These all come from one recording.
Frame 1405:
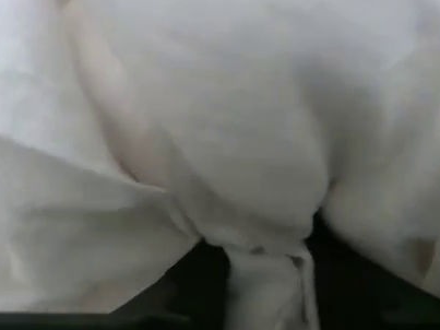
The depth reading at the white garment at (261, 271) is 89 millimeters.
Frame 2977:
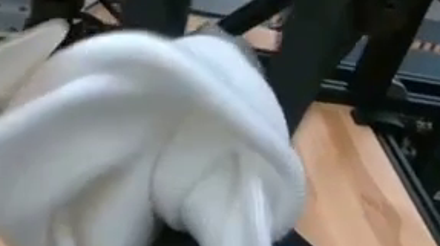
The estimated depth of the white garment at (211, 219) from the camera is 85 millimeters.
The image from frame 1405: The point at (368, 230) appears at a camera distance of 88 millimeters.
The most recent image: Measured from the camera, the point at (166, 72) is 93 millimeters away.
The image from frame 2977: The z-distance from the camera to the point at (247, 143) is 92 millimeters.
